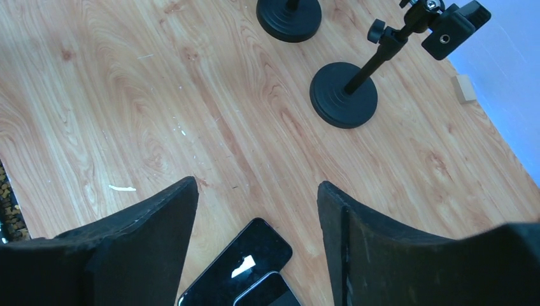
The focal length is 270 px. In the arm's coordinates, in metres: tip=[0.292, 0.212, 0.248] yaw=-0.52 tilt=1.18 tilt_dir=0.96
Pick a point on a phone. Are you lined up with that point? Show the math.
Phone: pixel (257, 254)
Where the gripper would land if lowered vertically: (227, 214)
Offset right in the picture ≈ 0.039 m
Offset up in the picture ≈ -0.052 m
Picture right, in the arm's axes = (cos(yaw), sin(yaw)) = (cos(-0.52), sin(-0.52)) = (0.868, -0.497)
Picture up, in the arm's axes = (-sin(yaw), cos(yaw)) = (0.497, 0.868)
Move = offset right · picture right + offset up · picture up = 0.039 · (0.868, -0.497) + (-0.052) · (0.497, 0.868) = (0.008, -0.065) m
Goal = tip + move = (0.292, 0.212) + (0.008, -0.065) = (0.300, 0.147) m
Distance to move = √(0.008² + (-0.065)²) = 0.065 m
Lined up (within 0.02 m)? 0.065 ≥ 0.02, so no
